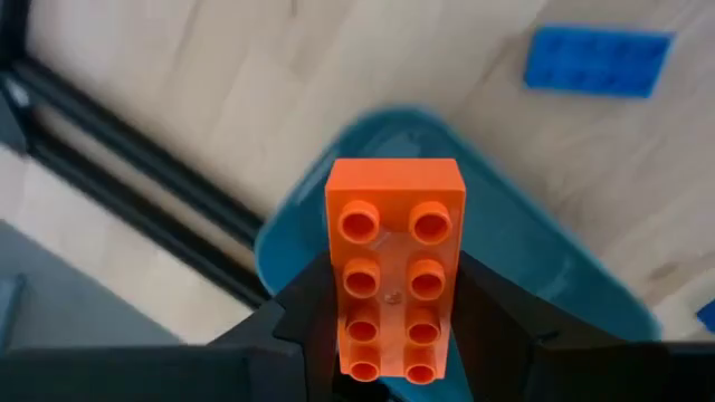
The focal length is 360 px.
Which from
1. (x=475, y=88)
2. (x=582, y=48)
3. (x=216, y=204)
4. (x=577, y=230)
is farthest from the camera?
(x=216, y=204)

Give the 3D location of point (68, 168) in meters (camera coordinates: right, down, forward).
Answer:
(-0.239, -0.030, 0.293)

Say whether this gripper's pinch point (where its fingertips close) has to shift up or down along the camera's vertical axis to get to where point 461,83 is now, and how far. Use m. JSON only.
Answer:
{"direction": "up", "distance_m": 0.096}

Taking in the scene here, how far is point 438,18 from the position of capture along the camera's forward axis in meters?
0.216

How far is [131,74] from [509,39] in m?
0.268

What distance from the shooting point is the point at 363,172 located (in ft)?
0.284

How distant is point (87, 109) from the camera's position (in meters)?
0.275

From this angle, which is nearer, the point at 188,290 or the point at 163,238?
the point at 163,238

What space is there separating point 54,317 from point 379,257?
3257 millimetres

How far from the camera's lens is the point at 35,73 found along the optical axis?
0.894ft

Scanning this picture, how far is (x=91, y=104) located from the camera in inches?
11.01

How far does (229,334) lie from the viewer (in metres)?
0.059

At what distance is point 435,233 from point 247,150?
225 mm

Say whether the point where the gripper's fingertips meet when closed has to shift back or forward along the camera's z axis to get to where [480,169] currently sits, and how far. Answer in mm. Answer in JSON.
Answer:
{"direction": "forward", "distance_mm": 132}

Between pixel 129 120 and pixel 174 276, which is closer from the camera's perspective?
pixel 129 120

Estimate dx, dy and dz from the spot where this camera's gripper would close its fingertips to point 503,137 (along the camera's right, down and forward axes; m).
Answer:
(0.083, -0.063, 0.125)

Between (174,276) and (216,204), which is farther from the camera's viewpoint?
(174,276)

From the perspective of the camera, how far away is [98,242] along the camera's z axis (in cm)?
33.7

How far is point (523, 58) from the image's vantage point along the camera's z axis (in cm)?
21.5

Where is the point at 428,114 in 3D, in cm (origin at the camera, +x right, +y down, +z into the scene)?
(4.3, -5.7, 22.9)

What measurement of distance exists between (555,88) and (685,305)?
0.626 ft

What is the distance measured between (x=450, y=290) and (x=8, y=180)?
42.1 centimetres

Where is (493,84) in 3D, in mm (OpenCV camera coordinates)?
(82, -75, 224)

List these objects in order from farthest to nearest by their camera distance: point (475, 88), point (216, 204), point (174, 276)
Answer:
point (174, 276), point (216, 204), point (475, 88)

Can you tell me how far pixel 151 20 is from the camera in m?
0.251

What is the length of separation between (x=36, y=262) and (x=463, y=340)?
3049mm

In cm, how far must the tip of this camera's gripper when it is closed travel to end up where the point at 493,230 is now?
17.2
